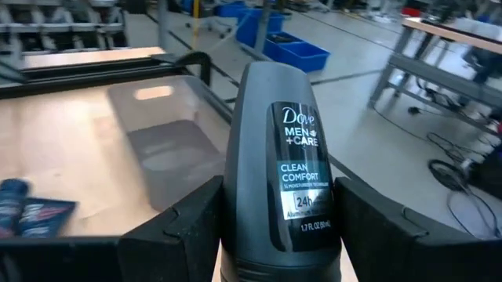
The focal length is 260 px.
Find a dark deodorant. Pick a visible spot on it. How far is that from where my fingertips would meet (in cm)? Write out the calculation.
Where the fingertips would meet: pixel (277, 185), depth ≈ 10.9 cm
Dark deodorant: pixel (278, 157), depth ≈ 8.4 cm
Ahead = object depth - fingertip depth = 8.4 - 10.9 = -2.5 cm
Right of the fingertips ≈ -0.2 cm
Down from the fingertips ≈ -1.4 cm
Straight-line distance = sqrt(ahead^2 + right^2 + down^2) = sqrt((-2.5)^2 + (-0.2)^2 + (-1.4)^2) = 2.9 cm
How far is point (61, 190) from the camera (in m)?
0.311
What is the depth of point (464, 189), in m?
1.778
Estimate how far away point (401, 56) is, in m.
2.280
